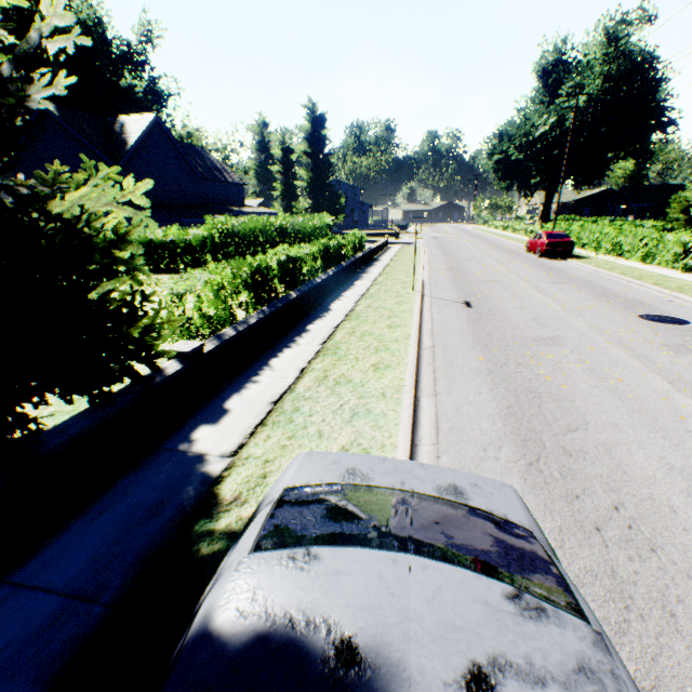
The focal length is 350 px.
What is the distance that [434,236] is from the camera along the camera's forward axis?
158ft

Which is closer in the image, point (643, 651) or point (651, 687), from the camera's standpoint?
point (651, 687)

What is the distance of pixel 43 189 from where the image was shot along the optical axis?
4.23 m

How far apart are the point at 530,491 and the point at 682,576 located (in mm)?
1252

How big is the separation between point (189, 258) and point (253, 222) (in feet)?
17.1

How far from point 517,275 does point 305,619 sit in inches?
731

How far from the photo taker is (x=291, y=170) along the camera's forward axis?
200ft

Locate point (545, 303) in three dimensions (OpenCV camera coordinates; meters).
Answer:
(6.72, -1.44, 11.65)

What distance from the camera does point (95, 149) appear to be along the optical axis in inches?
1030

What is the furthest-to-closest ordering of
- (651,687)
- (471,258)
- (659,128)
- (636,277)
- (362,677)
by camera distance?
(659,128), (471,258), (636,277), (651,687), (362,677)

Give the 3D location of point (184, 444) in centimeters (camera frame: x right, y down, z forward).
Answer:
(-211, 129, 452)

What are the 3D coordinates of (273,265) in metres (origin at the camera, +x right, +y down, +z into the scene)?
(-2.12, -2.34, 10.05)

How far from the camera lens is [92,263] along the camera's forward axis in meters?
3.42

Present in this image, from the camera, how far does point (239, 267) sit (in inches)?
334

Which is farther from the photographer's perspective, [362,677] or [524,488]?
[524,488]

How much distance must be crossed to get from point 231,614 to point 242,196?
50137 millimetres

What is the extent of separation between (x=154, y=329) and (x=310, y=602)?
4487mm

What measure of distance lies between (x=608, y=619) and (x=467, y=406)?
313cm

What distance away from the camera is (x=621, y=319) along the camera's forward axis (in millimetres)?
9766

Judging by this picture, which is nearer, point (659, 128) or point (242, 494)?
point (242, 494)

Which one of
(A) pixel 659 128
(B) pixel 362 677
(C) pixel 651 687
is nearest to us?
(B) pixel 362 677

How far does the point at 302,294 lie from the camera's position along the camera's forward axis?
10.2 m

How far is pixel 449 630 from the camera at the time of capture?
108 cm
